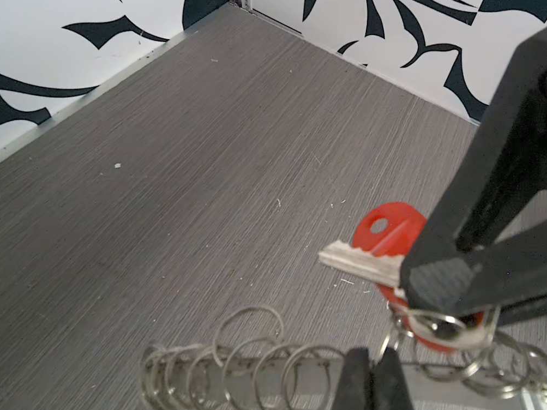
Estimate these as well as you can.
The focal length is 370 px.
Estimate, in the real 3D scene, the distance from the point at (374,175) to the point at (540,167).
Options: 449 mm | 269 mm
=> 449 mm
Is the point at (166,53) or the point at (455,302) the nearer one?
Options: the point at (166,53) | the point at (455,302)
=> the point at (455,302)
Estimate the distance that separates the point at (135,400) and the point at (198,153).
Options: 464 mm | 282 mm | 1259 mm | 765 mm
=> 282 mm
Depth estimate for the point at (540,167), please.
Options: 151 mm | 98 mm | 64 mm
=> 98 mm
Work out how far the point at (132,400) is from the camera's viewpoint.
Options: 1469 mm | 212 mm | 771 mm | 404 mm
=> 404 mm
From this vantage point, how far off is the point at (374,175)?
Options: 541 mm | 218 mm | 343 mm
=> 541 mm
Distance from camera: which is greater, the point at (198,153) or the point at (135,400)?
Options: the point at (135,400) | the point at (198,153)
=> the point at (198,153)
